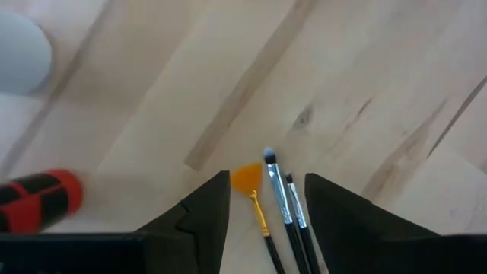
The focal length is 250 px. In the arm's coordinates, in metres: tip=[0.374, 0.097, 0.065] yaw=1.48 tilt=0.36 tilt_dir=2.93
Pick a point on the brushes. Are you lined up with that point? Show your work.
Brushes: at (283, 204)
Where the gripper would land: (258, 168)
Error right in the picture ≈ 0.016 m
Error up in the picture ≈ -0.023 m
Picture right, in the arm's axes = (cos(yaw), sin(yaw)) = (cos(1.48), sin(1.48)) = (0.091, 0.996)
Picture up, in the arm's axes = (-sin(yaw), cos(yaw)) = (-0.996, 0.091)
Move = error right × picture right + error up × picture up = 0.016 × (0.091, 0.996) + (-0.023) × (-0.996, 0.091) = (0.024, 0.014) m
Target = tip + move = (0.374, 0.097) + (0.024, 0.014) = (0.398, 0.111) m
Distance to move = √(0.024² + 0.014²) = 0.028 m
Lined up (within 0.02 m)? 0.028 ≥ 0.02, so no
